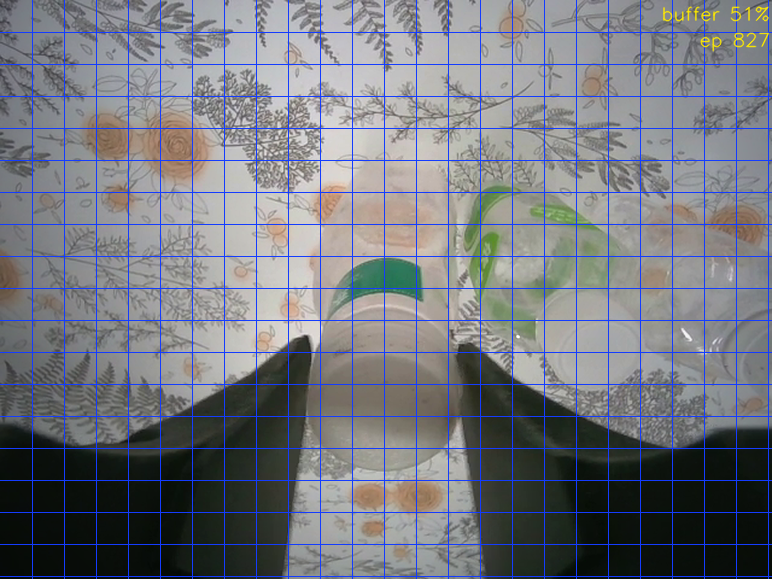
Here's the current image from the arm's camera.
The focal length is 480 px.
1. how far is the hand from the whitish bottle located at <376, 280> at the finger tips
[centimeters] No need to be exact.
~2 cm
